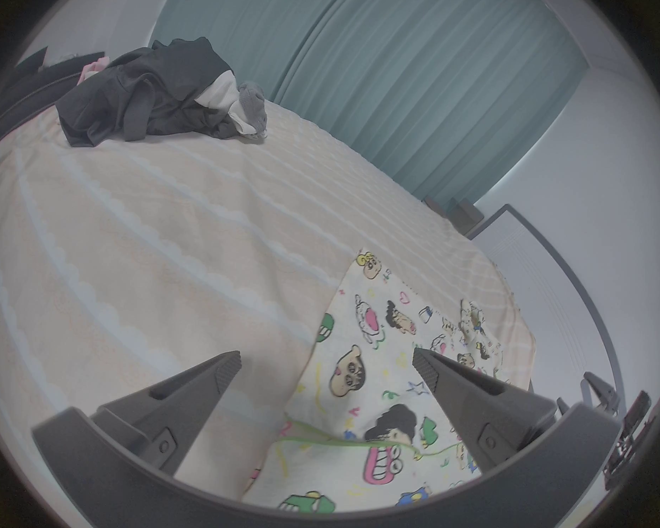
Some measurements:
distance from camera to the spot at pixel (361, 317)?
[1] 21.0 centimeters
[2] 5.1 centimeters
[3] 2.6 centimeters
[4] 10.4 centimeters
1
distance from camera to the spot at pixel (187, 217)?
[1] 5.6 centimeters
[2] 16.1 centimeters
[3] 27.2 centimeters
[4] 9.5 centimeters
2
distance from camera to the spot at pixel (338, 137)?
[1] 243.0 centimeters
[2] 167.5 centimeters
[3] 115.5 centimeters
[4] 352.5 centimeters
3
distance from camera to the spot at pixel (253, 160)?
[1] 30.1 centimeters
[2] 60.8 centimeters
1
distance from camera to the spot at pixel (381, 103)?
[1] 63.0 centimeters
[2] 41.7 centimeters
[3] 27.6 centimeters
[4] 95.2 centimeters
4
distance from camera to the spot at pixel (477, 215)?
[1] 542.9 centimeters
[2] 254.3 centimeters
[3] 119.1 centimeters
3
